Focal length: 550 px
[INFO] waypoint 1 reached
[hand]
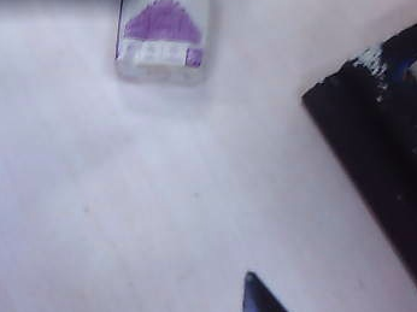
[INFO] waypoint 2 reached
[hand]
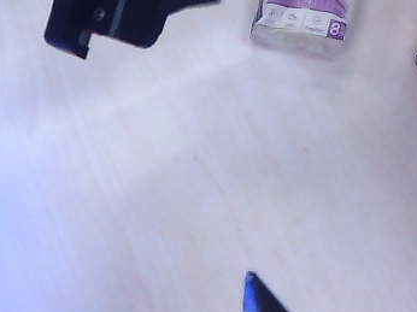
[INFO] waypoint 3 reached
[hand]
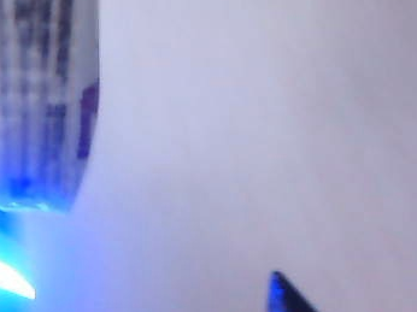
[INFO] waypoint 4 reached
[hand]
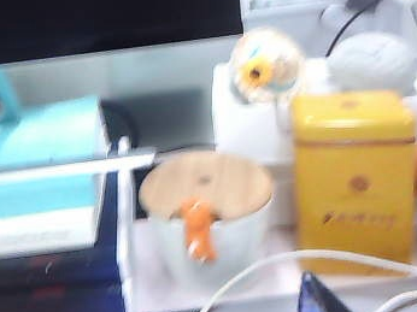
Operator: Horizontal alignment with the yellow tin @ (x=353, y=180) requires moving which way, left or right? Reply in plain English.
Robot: The yellow tin @ (x=353, y=180) lies to the gripper's right.
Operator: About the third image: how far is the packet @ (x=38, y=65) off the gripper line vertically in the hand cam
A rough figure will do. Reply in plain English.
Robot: In the end effector frame, the vertical misalignment between the approach axis and the packet @ (x=38, y=65) is 15 millimeters up.
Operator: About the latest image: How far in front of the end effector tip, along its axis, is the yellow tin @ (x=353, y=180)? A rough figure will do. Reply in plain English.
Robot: Depth-wise, along the approach, the yellow tin @ (x=353, y=180) lies in front of the fingers by 245 millimeters.
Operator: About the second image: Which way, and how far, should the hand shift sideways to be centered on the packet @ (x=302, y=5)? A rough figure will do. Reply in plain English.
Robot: Relative to the jaws, the side-to-side position of the packet @ (x=302, y=5) is 97 millimeters to the right.
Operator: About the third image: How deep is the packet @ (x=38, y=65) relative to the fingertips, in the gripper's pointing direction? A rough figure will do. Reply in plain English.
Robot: Along where the gripper points, the separation between its tips and the packet @ (x=38, y=65) is 51 millimeters.
